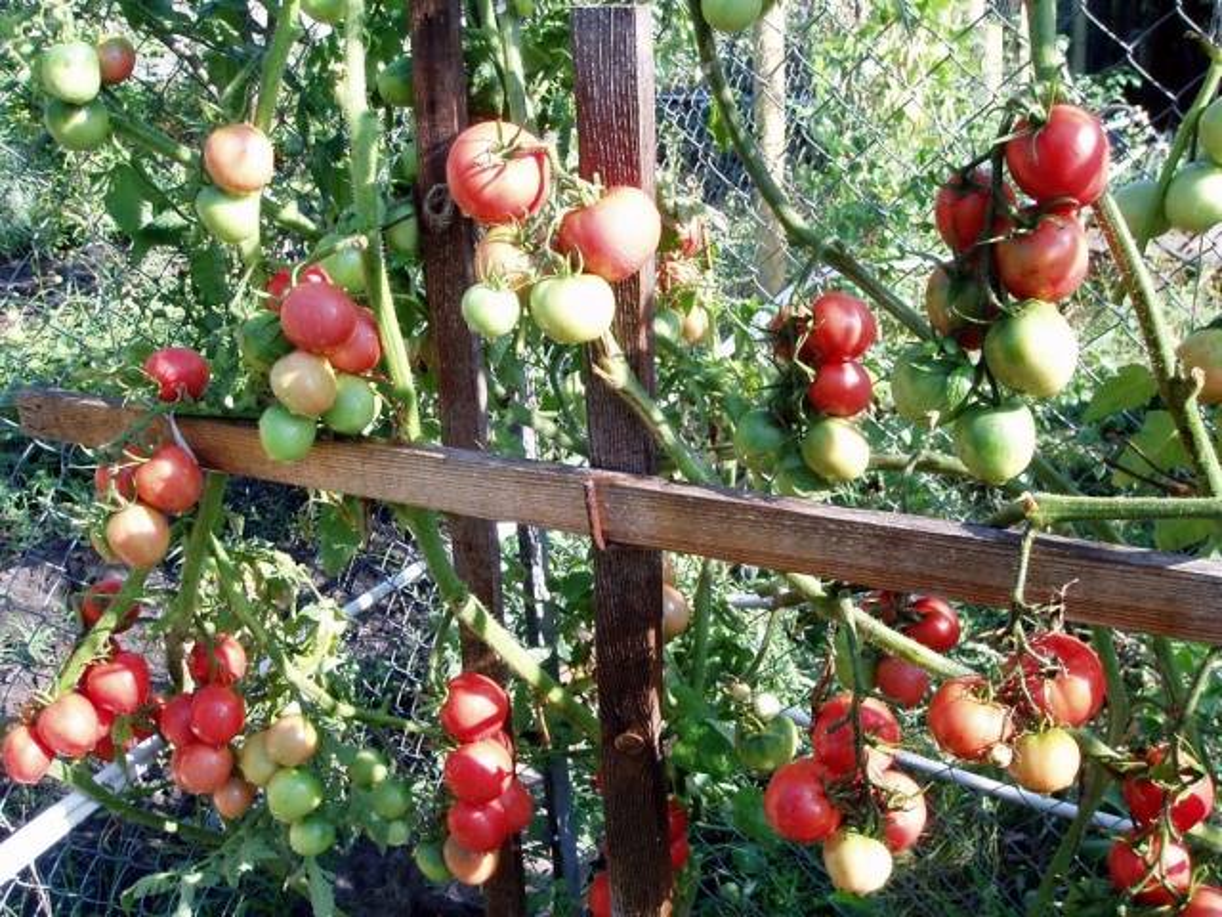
Question: Could you check if the green tomato at column 1032, row 350 is closer to the camera than 3 metres?
Answer: yes

Question: Would you say the red tomato at column 1060, row 157 sits under 0.6 metres away from the camera?
Answer: no

Question: The ripening tomato at column 497, row 172 from the green tomato at column 1032, row 350, distance (metres)? A rough figure will do. Answer in a sentence.
Answer: The estimated distance from the green tomato at column 1032, row 350 to the ripening tomato at column 497, row 172 is 0.4 metres.

Question: How far off is the green leaf at column 1121, row 392 from whoever took this picture (metres)? A rough figure will do. Answer in a sentence.
Answer: The distance from the camera to the green leaf at column 1121, row 392 is 1.4 metres.

Question: i need the depth for the ripening tomato at column 497, row 172
Report lengths in metres. A rough figure will do. Answer in a sentence.
Answer: From the look of it, the ripening tomato at column 497, row 172 is 1.3 metres from the camera.

Question: Is the surface at column 1219, row 128 in excess of 3 metres from the lens?
Answer: no

